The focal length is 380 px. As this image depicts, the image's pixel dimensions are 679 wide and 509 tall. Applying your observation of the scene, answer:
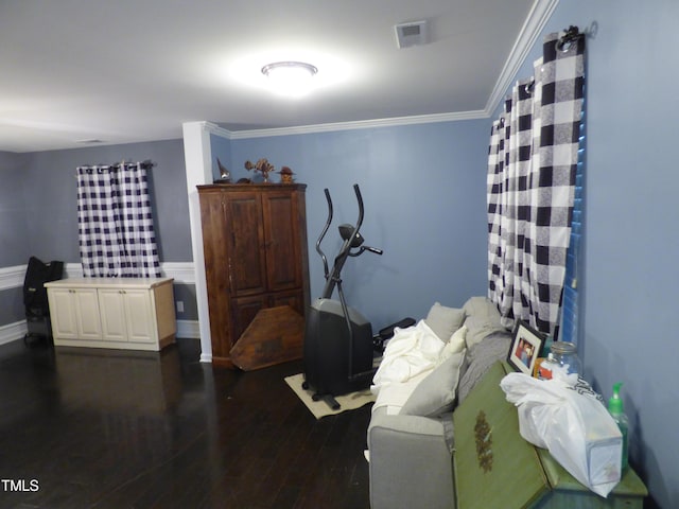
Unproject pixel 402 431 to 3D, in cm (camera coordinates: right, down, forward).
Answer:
(27, 77, 167)

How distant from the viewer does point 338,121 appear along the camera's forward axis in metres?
3.92

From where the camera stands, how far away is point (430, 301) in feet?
13.3

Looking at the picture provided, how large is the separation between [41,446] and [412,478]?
252 centimetres

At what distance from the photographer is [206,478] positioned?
87.9 inches

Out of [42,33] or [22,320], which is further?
[22,320]

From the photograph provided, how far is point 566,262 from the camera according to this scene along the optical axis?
143 cm

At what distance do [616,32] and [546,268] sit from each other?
2.53 feet

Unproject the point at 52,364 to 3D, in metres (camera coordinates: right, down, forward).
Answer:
(-3.03, 1.16, 4.06)

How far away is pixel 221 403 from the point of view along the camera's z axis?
3109 mm

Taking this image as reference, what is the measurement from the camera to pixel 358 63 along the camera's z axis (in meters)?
2.30

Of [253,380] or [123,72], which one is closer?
[123,72]

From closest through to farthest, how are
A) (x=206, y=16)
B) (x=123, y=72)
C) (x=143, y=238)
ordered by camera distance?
(x=206, y=16) < (x=123, y=72) < (x=143, y=238)

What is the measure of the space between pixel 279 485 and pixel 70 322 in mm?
3704

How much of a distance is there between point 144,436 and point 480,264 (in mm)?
3259

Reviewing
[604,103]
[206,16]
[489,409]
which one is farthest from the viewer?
[206,16]

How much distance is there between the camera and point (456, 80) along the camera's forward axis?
273cm

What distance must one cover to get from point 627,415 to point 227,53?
2.32 metres

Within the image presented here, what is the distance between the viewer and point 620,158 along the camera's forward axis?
1.10 meters

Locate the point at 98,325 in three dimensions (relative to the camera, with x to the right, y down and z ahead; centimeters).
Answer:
(-279, 81, 444)

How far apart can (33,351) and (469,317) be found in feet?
15.9

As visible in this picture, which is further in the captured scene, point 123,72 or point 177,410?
point 177,410

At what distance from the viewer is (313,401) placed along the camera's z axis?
10.0 ft
